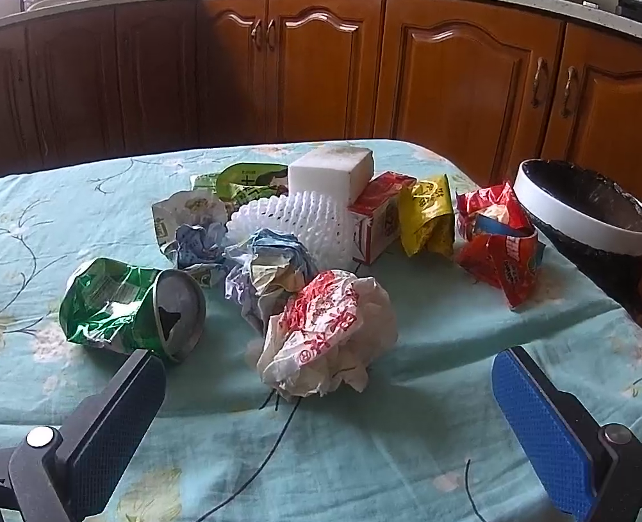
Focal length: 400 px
what is distance of the bin at (587,229) to the camera
Options: 21.7 centimetres | 106.3 centimetres | 36.9 centimetres | 62.6 centimetres
Answer:
36.9 centimetres
Determine the additional camera distance of pixel (590,92) over pixel (302,462).
Options: 26.6 centimetres | 77.0 centimetres | 45.3 centimetres | 131.1 centimetres
Answer:
45.3 centimetres
From the camera, how far is the crumpled wrapper at (328,332)?
Options: 5.2 centimetres | 2.5 centimetres | 21.9 centimetres | 10.7 centimetres
Answer:
21.9 centimetres
Taking pixel (191,285) as the closer one, how much farther is pixel (197,170)?
Options: 23.8 centimetres | 47.1 centimetres
Answer:
23.8 centimetres
Please report the distance between the lens and pixel (141,254).
Options: 34.7 centimetres | 54.1 centimetres | 84.3 centimetres
Answer:
34.7 centimetres
is pixel (397,81) more distant from the lens than pixel (591,469)
Options: Yes | No
Answer:
Yes
what's the real distance the crumpled wrapper at (328,332) to the bin at (587,229)
Options: 46.1 centimetres | 32.7 centimetres
Answer:
32.7 centimetres
